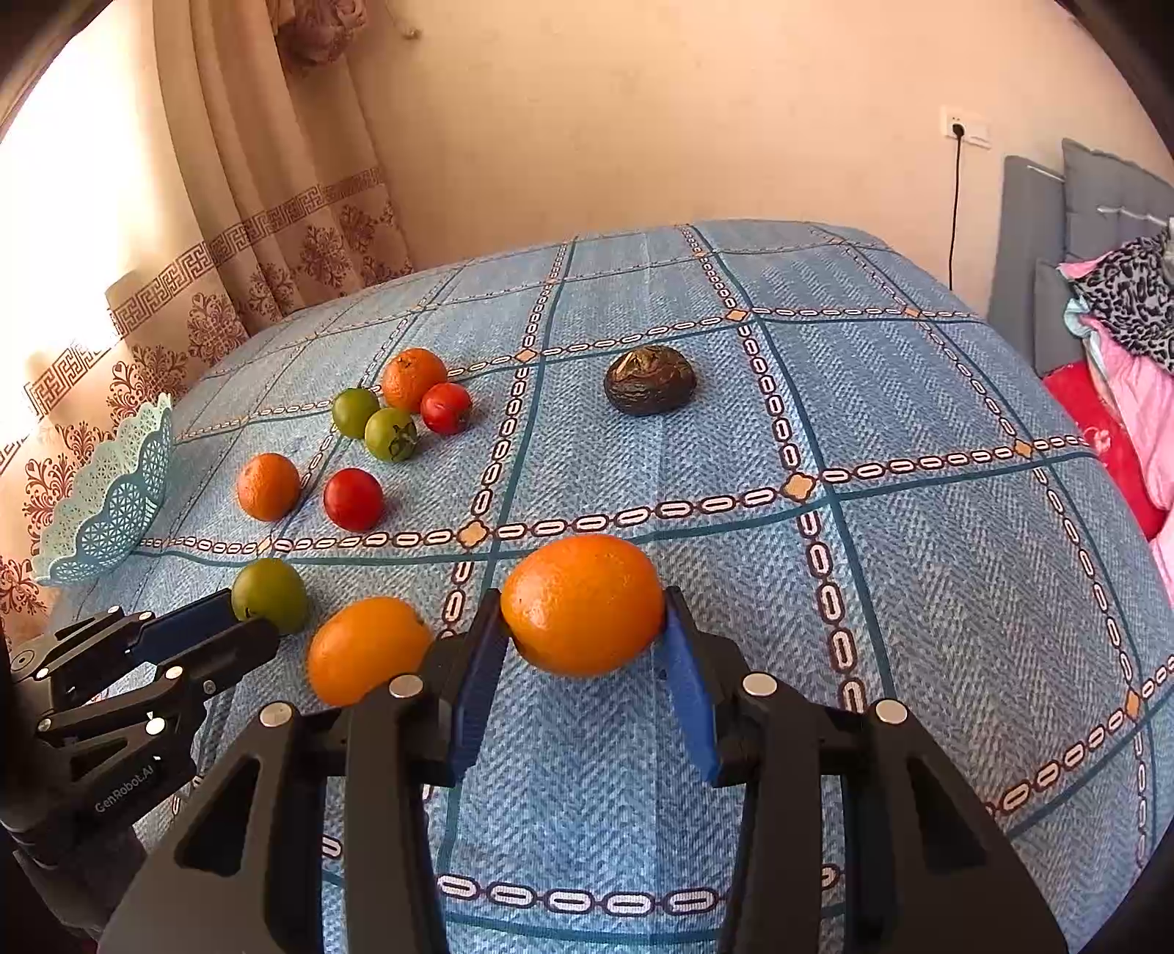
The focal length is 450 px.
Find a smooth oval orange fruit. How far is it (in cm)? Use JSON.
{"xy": [266, 485], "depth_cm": 19.4}
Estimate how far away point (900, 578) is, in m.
0.117
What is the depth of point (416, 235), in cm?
100.0
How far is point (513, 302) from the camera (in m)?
0.325
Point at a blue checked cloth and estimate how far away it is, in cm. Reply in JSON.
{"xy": [870, 498], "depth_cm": 14.2}
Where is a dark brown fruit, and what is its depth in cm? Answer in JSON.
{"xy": [650, 379], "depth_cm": 19.2}
